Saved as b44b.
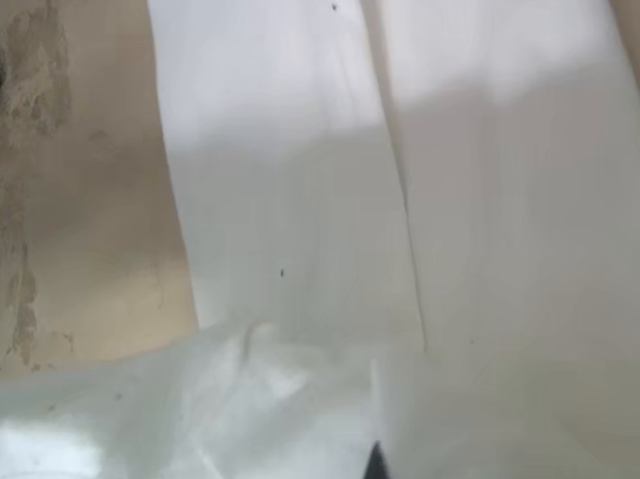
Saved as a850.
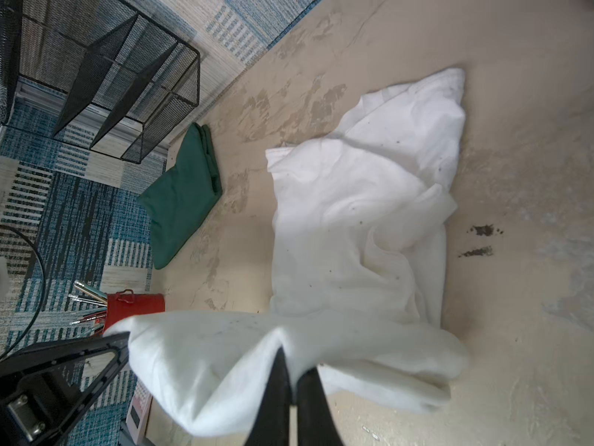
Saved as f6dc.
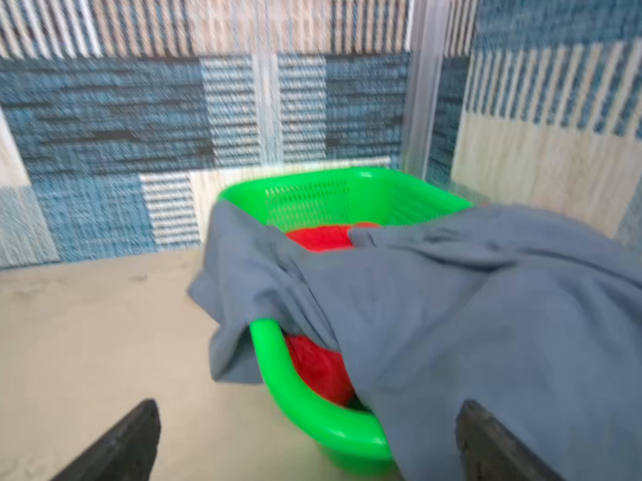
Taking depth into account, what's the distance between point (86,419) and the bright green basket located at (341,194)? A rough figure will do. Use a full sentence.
The bright green basket located at (341,194) lies at a distance from point (86,419) of about 15 inches.

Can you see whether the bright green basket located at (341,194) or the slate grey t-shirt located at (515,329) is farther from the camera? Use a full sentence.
Depth comparison of the bright green basket located at (341,194) and the slate grey t-shirt located at (515,329): the farther is the bright green basket.

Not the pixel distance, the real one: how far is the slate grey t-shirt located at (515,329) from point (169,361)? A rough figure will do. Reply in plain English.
Straight-line distance, the slate grey t-shirt located at (515,329) to point (169,361): 11 inches.

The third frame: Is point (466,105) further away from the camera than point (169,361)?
yes

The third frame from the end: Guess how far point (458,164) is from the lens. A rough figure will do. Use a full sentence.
The distance from the camera to point (458,164) is 8 inches.

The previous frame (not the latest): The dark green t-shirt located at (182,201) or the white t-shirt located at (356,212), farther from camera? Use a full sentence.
In terms of distance to the camera, between the dark green t-shirt located at (182,201) and the white t-shirt located at (356,212) the larger belongs to the dark green t-shirt.

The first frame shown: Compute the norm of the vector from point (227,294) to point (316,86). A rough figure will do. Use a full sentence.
As the crow flies, point (227,294) to point (316,86) is 4 inches.

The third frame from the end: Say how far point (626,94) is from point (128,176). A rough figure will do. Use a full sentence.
distance from point (626,94) to point (128,176) is roughly 10 inches

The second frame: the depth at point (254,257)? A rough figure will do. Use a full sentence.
From the lens, point (254,257) is about 16 inches away.

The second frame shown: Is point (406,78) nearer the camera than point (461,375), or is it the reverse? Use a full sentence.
Of point (406,78) and point (461,375), the shallower in depth is point (461,375).

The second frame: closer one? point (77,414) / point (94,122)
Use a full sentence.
Between point (77,414) and point (94,122), the lens is nearest to point (77,414).

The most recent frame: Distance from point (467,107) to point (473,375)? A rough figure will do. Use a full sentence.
The vector from point (473,375) to point (467,107) has a length of 14 inches.

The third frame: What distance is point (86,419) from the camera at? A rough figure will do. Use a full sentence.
Along the camera's viewing axis, point (86,419) is 9 inches out.

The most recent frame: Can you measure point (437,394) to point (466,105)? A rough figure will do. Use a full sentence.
The distance from point (437,394) to point (466,105) is 15 inches.

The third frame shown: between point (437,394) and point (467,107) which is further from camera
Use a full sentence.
Out of point (437,394) and point (467,107), the one further from the camera is point (467,107).

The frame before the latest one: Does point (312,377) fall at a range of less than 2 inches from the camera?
no

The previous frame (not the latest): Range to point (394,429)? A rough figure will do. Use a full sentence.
Point (394,429) lies at roughly 9 inches from the camera.

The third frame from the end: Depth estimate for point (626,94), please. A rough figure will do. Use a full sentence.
The depth at point (626,94) is 6 inches.

